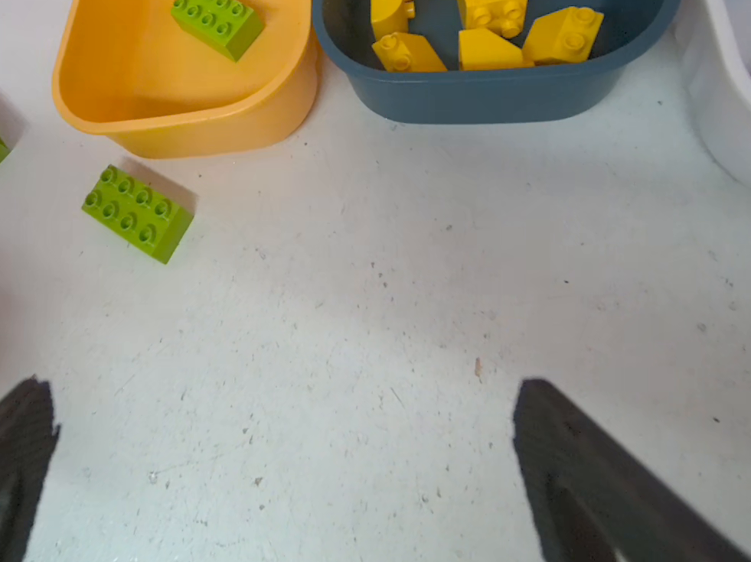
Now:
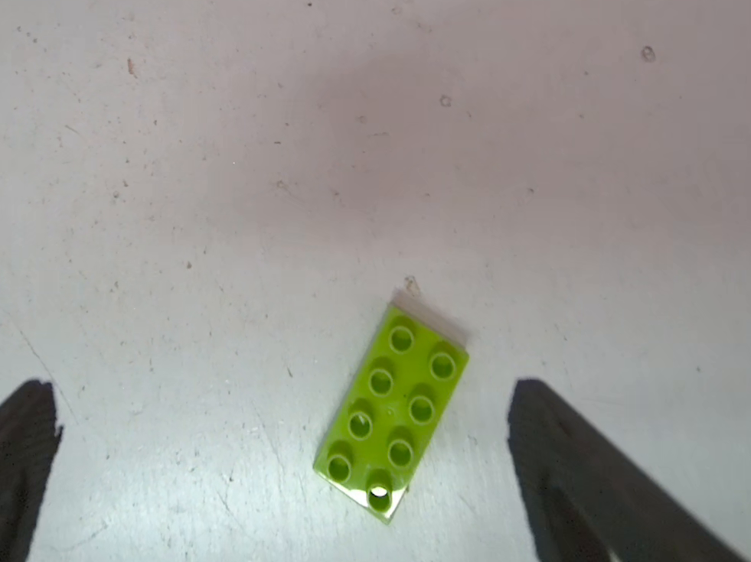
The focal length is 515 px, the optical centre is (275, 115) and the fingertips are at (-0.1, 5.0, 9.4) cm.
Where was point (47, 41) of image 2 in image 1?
[397, 292]
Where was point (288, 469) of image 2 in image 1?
out of view
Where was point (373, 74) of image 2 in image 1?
out of view
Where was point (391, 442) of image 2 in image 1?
out of view
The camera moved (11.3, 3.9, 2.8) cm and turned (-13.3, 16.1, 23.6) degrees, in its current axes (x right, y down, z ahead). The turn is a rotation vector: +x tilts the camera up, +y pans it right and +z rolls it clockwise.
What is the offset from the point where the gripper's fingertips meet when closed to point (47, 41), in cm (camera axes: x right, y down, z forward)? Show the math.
Match in image 1: (397, 292)
Lens distortion: small
Without the rotation = (397, 292) rotated by (13.3, -16.1, -23.6) degrees = (284, 135)
Parallax in x = 284 - 47 = 237 px
Pixels from centre = 284 - 275 = 9 px
Depth = (focal length * move right - pixels from centre * move ahead) / parallax = (515 * 11.3 - 9 * 2.8) / 237 = (5819.5 - 25.2) / 237 = 5794.3 / 237 = 24.4 cm
Right of the camera ~ -10.8 cm
Down from the camera ~ -3.3 cm
From the fingertips = (right, down, depth) - fingertips = (-10.8, -3.3, 24.4) - (-0.1, 5.0, 9.4) = (-10.7, -8.3, 15.0) cm
Between the fingers? no
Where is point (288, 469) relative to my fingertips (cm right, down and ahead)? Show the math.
Match in image 1: out of view, so can't triangulate
Depth by eye ~ 20.0 cm
Right of the camera ~ 0.5 cm
Down from the camera ~ 12.9 cm
From the fingertips = (right, down, depth) - fingertips = (0.5, 12.9, 20.0) - (-0.1, 5.0, 9.4) = (0.6, 7.9, 10.6) cm
Between the fingers? no
